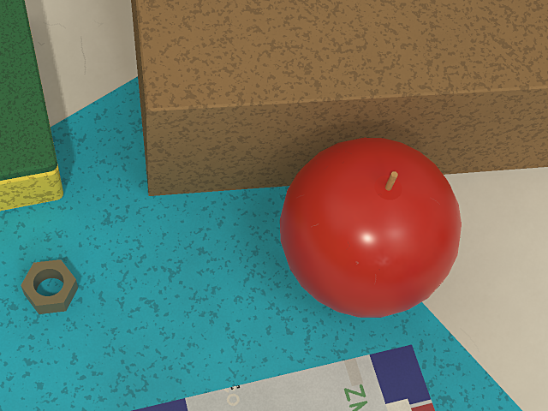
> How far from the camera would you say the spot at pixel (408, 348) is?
Looking through the camera, the spot at pixel (408, 348) is about 377 mm away.
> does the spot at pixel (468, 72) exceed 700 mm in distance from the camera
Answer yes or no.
No
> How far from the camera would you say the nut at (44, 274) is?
Looking through the camera, the nut at (44, 274) is about 368 mm away.
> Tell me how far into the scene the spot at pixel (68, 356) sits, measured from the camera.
The distance from the camera to the spot at pixel (68, 356) is 359 mm.
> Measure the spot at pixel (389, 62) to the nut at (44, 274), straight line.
The actual distance between the spot at pixel (389, 62) and the nut at (44, 274) is close to 168 mm.
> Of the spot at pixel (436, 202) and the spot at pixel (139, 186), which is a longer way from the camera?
Depth comparison of the spot at pixel (436, 202) and the spot at pixel (139, 186): the farther is the spot at pixel (139, 186).
